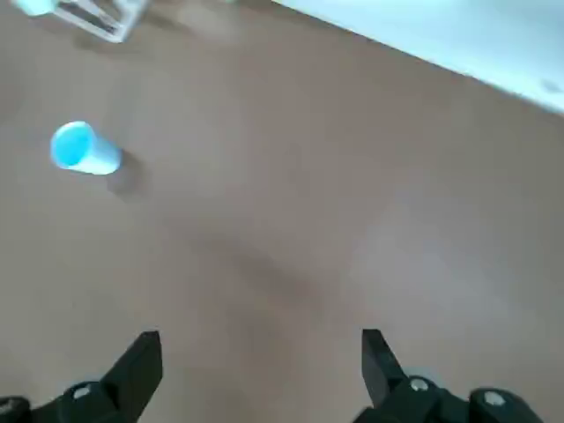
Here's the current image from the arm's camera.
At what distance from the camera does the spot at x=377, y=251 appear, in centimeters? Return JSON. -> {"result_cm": 49.6}
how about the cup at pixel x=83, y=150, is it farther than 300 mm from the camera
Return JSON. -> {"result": true}
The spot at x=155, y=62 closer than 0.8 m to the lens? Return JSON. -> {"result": true}
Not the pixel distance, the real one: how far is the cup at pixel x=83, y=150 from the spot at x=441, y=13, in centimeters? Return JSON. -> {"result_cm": 62.7}
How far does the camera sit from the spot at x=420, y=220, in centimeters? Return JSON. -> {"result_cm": 49.1}
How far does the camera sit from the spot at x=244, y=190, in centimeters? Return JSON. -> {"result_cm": 55.4}
